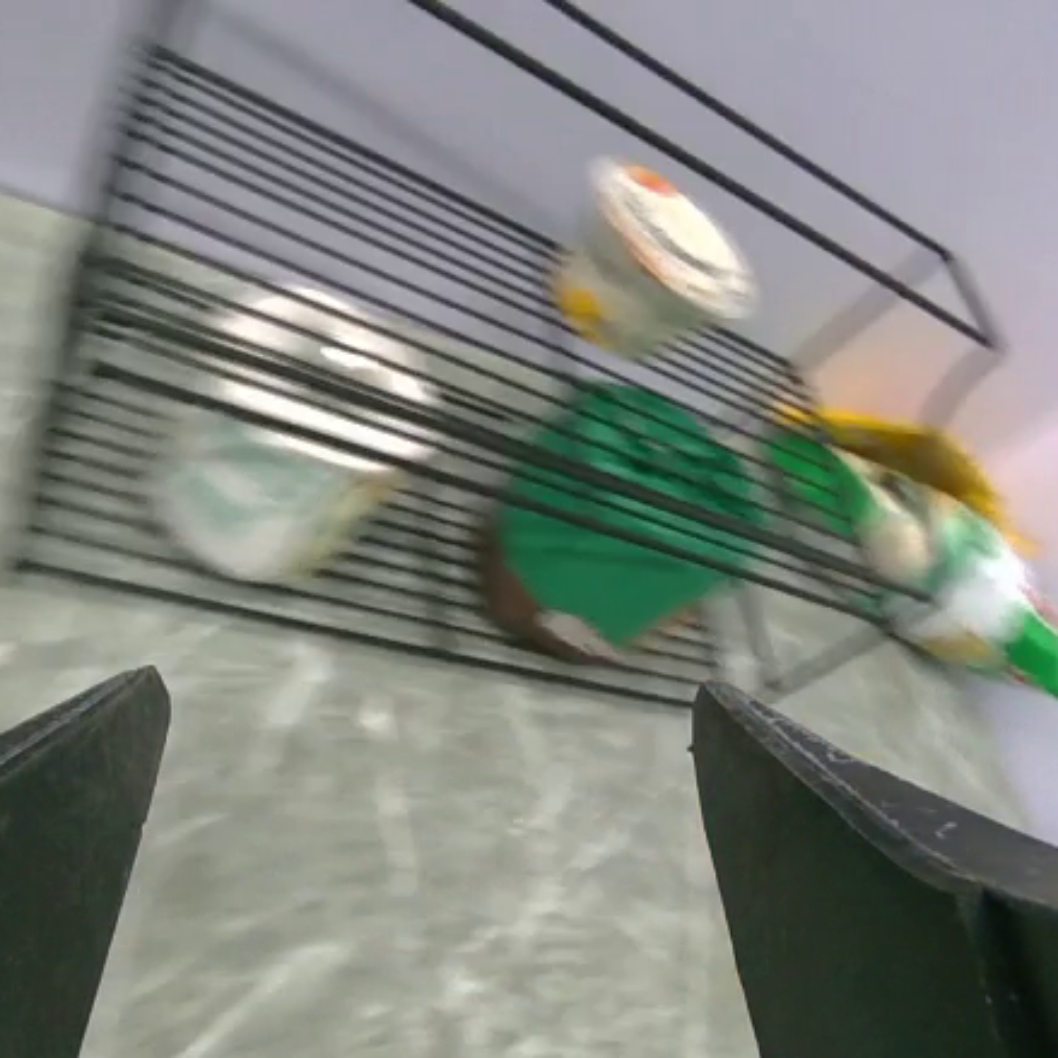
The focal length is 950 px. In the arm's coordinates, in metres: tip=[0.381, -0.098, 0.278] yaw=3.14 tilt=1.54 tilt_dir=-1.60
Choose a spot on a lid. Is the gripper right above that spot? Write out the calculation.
Lid: at (676, 242)
Spot straight below the gripper: (49, 1019)
Offset right in the image ≈ 0.157 m
Offset up in the image ≈ 0.326 m
Image right, in the arm's axes = (cos(yaw), sin(yaw)) = (cos(3.14), sin(3.14)) = (-1.000, 0.002)
Image up, in the arm's axes = (-sin(yaw), cos(yaw)) = (-0.002, -1.000)
Move = offset right * image right + offset up * image up = 0.157 * (-1.000, 0.002) + 0.326 * (-0.002, -1.000) = (-0.158, -0.326) m
New position = tip + move = (0.381, -0.098) + (-0.158, -0.326) = (0.223, -0.424) m
Length of the move = sqrt((-0.158)^2 + (-0.326)^2) = 0.362 m
Lined up (within 0.02 m)? 0.362 >= 0.02, so no
